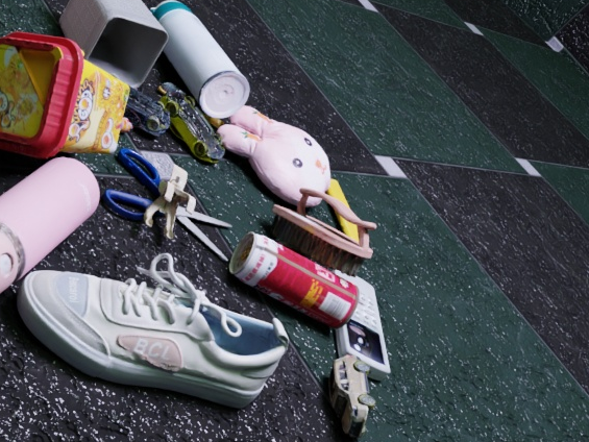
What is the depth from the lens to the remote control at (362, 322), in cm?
105.0
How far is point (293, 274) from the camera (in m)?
0.982
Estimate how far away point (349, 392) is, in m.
0.904
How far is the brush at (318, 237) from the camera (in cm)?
105.9
